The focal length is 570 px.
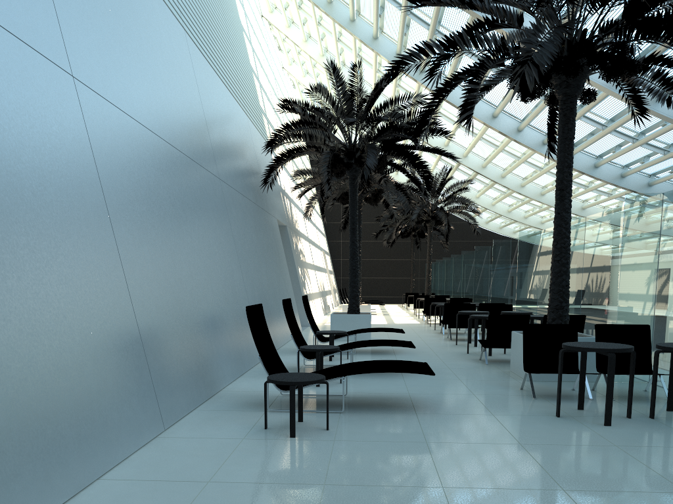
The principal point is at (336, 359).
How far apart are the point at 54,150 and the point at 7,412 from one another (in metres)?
2.28

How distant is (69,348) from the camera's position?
4082 millimetres

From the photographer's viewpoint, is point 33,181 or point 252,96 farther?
point 252,96

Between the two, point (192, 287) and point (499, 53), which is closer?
point (192, 287)

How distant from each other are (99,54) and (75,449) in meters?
4.19

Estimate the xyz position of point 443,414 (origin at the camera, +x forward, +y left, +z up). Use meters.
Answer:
(6.18, -1.16, -0.60)

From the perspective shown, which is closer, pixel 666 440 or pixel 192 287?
pixel 666 440

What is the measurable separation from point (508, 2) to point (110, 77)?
6153 millimetres

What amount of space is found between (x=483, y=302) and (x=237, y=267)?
11516 mm

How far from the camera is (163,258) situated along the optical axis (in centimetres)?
640

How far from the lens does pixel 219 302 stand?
8.34m

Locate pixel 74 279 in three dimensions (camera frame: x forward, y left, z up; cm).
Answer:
(435, 199, 60)

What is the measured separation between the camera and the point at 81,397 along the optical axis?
410 centimetres

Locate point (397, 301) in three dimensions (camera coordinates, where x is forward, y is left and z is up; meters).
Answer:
(38.90, -4.17, 3.87)

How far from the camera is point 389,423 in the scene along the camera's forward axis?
5.76 meters

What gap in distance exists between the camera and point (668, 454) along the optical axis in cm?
475

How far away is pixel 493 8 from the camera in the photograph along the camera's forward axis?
7.95 m

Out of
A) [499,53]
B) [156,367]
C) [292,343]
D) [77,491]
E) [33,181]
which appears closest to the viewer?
[77,491]

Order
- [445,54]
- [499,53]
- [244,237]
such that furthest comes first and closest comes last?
[244,237] > [445,54] > [499,53]

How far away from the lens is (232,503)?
3.67m

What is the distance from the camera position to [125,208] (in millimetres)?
5608

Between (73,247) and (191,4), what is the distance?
340 inches

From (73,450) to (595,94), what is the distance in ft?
28.7
